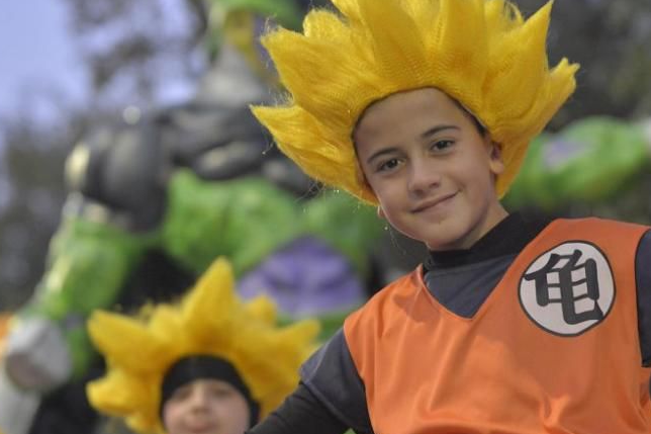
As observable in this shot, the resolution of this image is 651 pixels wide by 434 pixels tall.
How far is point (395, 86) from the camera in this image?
2.20m

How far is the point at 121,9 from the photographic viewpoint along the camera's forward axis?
40.2 ft

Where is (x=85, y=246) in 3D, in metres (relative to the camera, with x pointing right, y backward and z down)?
(-0.93, -5.67, 0.11)

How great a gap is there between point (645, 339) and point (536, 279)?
18cm

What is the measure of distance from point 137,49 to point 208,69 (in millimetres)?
6356

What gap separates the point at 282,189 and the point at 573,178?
1124 mm

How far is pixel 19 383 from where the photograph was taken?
547 centimetres

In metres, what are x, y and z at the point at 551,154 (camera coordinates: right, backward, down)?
(0.89, -5.69, -0.25)

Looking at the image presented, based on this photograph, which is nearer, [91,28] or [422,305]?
[422,305]

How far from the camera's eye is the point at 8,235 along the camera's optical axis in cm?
1776

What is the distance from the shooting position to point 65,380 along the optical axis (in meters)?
5.57

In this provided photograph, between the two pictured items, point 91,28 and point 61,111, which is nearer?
point 91,28

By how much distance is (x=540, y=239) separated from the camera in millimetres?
2146

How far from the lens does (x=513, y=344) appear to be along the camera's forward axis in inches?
80.0

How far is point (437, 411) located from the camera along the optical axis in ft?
6.67

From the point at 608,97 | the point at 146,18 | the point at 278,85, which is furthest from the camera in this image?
the point at 146,18

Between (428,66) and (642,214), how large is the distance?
203 inches

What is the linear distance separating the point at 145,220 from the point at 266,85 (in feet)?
2.64

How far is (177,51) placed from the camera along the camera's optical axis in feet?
41.0

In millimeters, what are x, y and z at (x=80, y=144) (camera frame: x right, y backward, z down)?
(-965, -5781, -286)

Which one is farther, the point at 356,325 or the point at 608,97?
the point at 608,97

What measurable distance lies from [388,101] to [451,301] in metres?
0.32

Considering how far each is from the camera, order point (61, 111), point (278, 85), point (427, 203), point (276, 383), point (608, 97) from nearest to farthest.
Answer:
point (427, 203) → point (278, 85) → point (276, 383) → point (608, 97) → point (61, 111)
